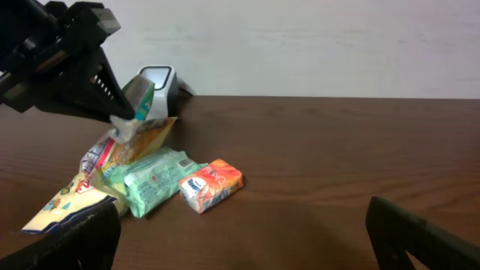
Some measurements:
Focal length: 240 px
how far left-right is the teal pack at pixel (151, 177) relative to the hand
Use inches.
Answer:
4.4in to the left
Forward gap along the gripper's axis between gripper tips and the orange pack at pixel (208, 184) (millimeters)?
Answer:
Approx. 174mm
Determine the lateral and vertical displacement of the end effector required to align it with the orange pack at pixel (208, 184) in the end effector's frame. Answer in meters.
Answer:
0.037m to the left, 0.110m down
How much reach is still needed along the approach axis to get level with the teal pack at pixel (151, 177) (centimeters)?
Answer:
Approx. 18.4cm
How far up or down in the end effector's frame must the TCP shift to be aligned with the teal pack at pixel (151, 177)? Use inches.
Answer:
4.2in down
